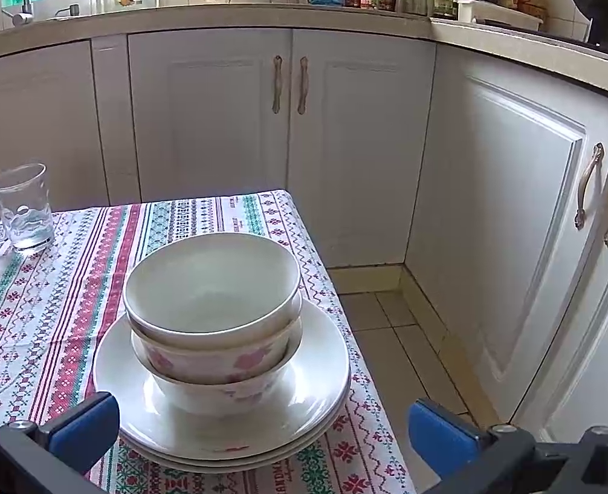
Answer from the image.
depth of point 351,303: 1.339 m
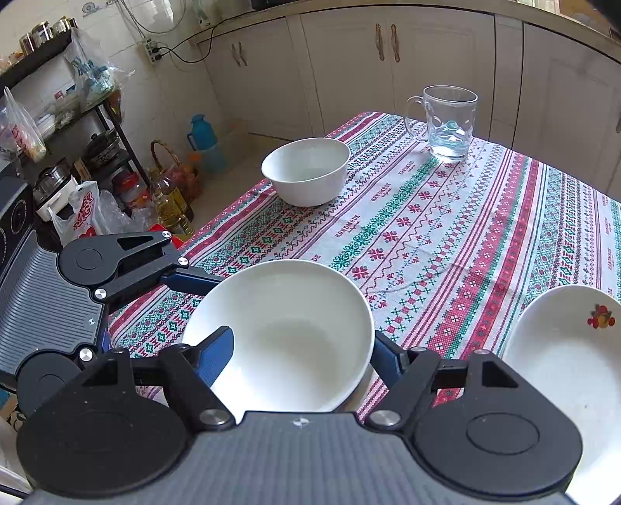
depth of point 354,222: 0.315 m
